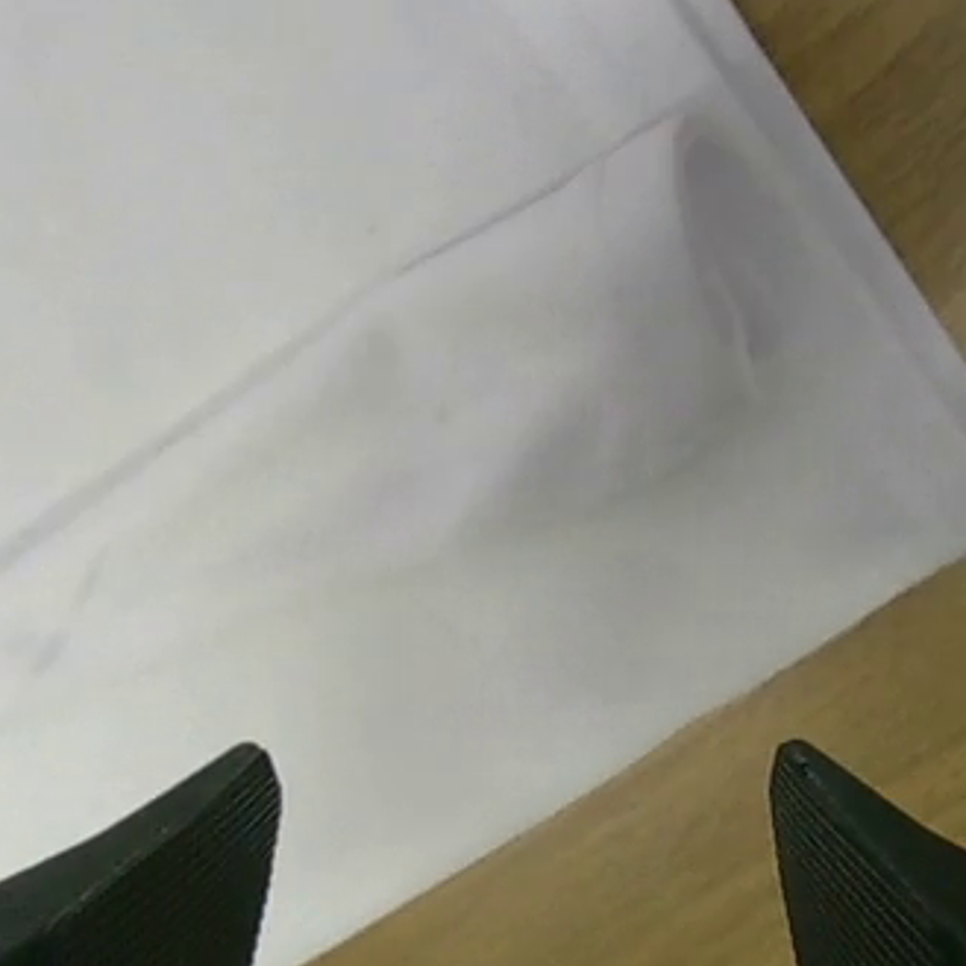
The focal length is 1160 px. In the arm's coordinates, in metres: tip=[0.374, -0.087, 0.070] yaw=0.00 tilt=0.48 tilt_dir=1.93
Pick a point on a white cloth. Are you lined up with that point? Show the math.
White cloth: pixel (350, 339)
Where the gripper would land: (584, 598)
Offset right in the picture ≈ -0.037 m
Offset up in the picture ≈ 0.044 m
Picture right, in the arm's axes = (cos(yaw), sin(yaw)) = (cos(0.00), sin(0.00)) = (1.000, 0.000)
Picture up, in the arm's axes = (-sin(yaw), cos(yaw)) = (0.000, 1.000)
Move = offset right · picture right + offset up · picture up = -0.037 · (1.000, 0.000) + 0.044 · (0.000, 1.000) = (-0.037, 0.044) m
New position = tip + move = (0.374, -0.087) + (-0.037, 0.044) = (0.337, -0.043) m
Length of the move = √((-0.037)² + 0.044²) = 0.057 m
Lined up (within 0.02 m)? 0.057 ≥ 0.02, so no
